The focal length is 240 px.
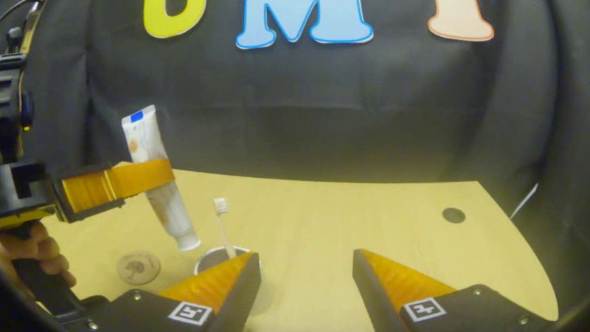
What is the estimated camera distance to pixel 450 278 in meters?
0.270

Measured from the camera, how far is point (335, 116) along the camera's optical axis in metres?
0.564

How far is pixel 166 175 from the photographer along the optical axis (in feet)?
0.793

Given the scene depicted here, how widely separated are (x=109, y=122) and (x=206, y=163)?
18.74 inches

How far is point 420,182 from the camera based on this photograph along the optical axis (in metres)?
0.573

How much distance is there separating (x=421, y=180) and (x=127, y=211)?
29.45 inches

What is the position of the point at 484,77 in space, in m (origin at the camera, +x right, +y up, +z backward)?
(0.449, 0.227, -0.392)

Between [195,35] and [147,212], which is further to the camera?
[195,35]

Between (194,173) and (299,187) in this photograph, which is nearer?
(299,187)

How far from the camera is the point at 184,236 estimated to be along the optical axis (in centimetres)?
26.5

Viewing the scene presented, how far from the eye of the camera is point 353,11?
42.8 cm

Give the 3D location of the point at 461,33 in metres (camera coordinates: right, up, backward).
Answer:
(0.384, 0.337, -0.364)

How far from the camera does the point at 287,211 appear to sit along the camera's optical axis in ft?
1.576

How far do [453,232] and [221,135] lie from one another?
2.168ft

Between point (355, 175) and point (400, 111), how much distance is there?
0.224 meters

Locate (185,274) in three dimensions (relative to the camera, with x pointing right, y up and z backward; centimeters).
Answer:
(-18.1, -20.7, -32.4)

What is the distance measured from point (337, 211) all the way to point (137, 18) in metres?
0.965

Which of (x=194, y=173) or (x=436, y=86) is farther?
(x=194, y=173)

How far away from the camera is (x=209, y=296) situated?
94mm

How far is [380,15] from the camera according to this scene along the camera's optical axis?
413mm

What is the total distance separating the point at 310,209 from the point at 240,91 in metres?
0.397

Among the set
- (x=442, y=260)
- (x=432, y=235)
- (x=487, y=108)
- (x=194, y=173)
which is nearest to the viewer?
(x=442, y=260)

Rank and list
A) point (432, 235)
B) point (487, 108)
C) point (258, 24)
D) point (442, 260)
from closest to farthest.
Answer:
point (442, 260)
point (432, 235)
point (487, 108)
point (258, 24)
